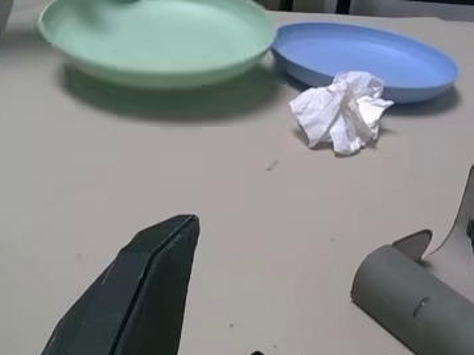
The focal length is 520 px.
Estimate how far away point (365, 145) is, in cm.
38.8
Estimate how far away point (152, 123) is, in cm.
36.9
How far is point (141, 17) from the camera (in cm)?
50.1
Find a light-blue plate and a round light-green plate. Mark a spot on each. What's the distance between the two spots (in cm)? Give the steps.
Light-blue plate: at (310, 50), depth: about 54.5 cm
Round light-green plate: at (182, 34), depth: about 49.4 cm
Offset in the image plane: about 12.5 cm
Depth offset = 54.5 - 49.4 = 5.1 cm
Total distance = sqrt(offset in the image plane^2 + depth offset^2) = sqrt(12.5^2 + 5.1^2) = 13.5 cm
